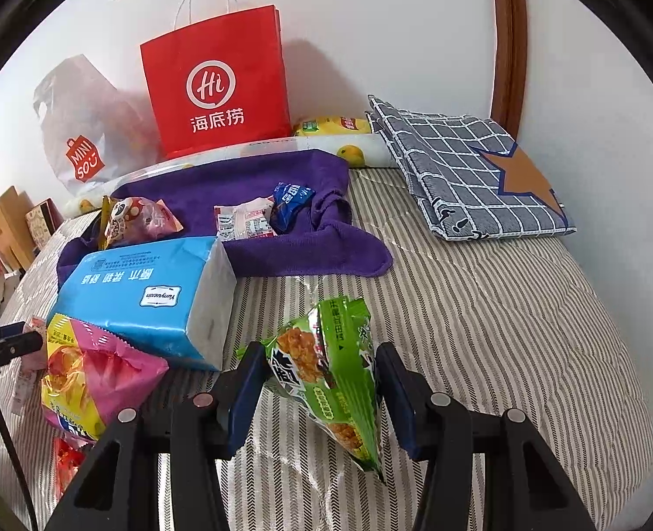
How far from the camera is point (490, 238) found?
0.249 m

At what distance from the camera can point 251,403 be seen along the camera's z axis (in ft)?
0.265

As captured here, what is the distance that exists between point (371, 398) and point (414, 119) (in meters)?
0.454

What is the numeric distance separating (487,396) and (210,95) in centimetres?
49.5

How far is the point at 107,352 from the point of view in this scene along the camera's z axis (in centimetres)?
11.6

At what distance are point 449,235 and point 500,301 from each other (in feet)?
0.259

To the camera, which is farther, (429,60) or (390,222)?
(429,60)

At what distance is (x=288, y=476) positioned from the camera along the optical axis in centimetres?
11.4

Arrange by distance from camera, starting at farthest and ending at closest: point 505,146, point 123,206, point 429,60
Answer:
point 429,60, point 505,146, point 123,206

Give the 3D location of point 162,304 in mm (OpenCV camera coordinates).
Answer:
(-95, 21, 133)

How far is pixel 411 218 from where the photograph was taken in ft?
0.969

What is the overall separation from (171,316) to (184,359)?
0.114ft

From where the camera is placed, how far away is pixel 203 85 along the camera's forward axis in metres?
0.318

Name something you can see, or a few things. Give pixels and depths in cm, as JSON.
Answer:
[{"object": "striped bed cover", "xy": [478, 308], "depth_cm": 19.7}, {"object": "pale pink-and-white packet", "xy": [245, 223], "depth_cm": 23.9}, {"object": "small blue packet", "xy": [291, 199], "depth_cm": 27.4}]

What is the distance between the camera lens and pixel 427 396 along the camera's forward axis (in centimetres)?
7.1

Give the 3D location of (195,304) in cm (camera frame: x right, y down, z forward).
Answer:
(-7.4, 2.2, 13.9)

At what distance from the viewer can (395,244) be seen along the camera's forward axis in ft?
0.854

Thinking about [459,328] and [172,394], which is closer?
[172,394]
